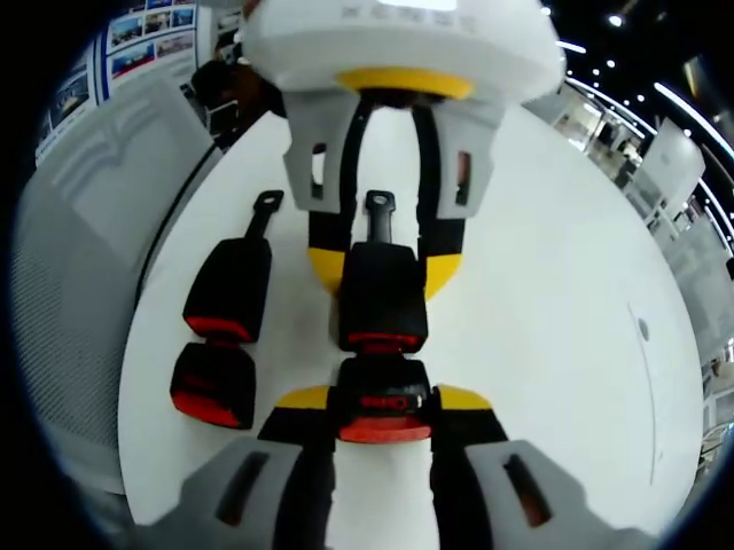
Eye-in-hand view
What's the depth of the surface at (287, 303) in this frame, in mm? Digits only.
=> 163
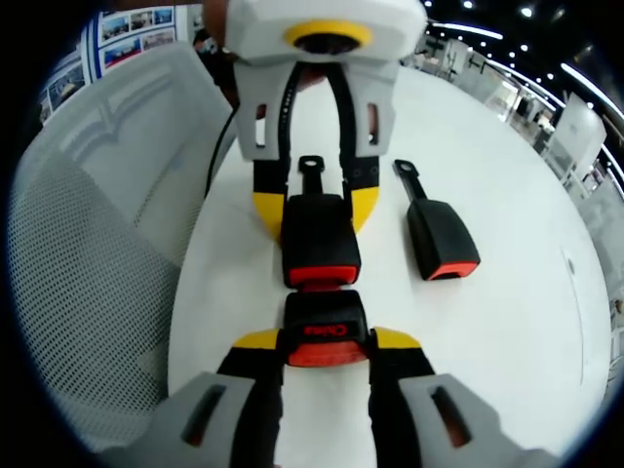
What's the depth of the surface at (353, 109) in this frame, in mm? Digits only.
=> 101
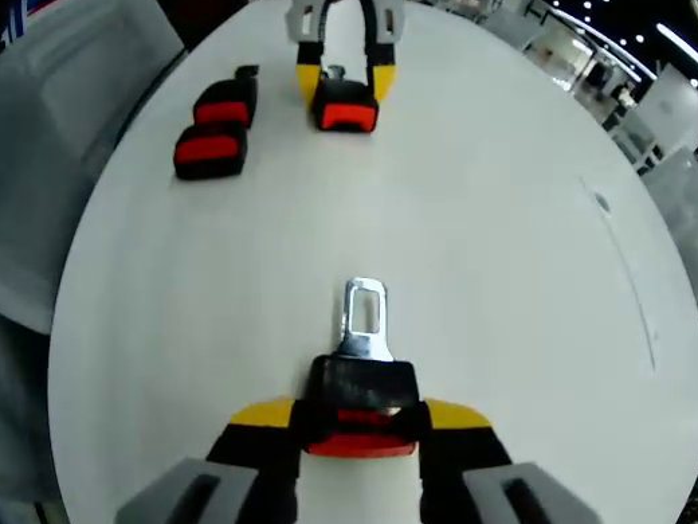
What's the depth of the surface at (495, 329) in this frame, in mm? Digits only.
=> 165
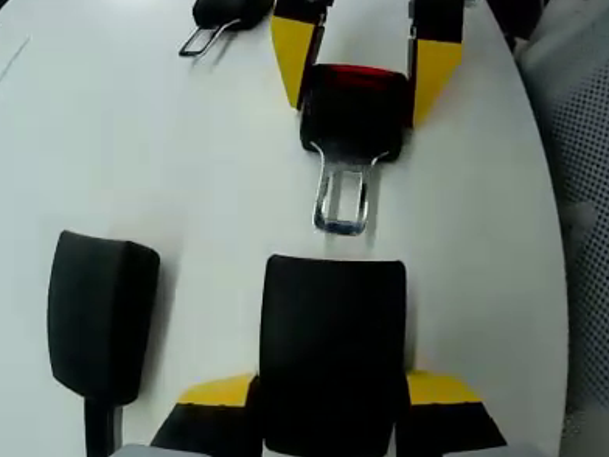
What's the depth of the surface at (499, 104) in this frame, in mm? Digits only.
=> 161
